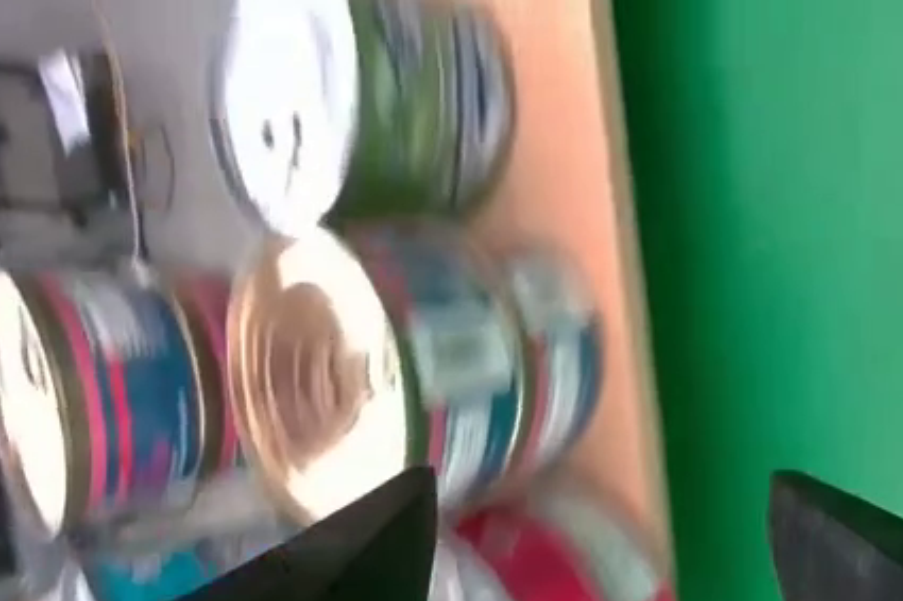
Figure out whether the tin at pixel (86, 351) lies left or right of the hand. left
How far should I advance the hand so its fingertips are level with the tin at pixel (86, 351)? roughly 9.7 cm
